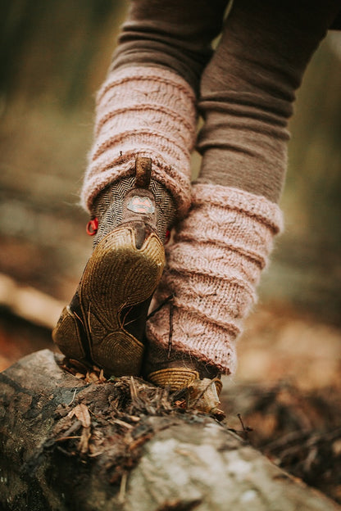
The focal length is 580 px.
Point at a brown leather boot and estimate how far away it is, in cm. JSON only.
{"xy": [118, 275], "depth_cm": 58.2}
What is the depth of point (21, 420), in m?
0.594
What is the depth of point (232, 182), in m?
0.688
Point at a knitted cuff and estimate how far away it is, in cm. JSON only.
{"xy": [214, 273], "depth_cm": 64.9}
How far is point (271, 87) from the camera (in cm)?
70.2
